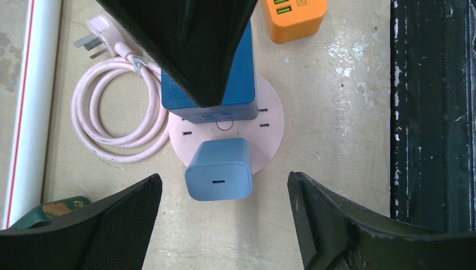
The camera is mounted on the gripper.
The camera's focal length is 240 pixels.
Which horizontal direction in the camera image points from the orange power strip toward the light blue charger plug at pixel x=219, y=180: right or left?
left
If the light blue charger plug and the orange power strip swapped places, would the light blue charger plug end up farther left in the picture?
no
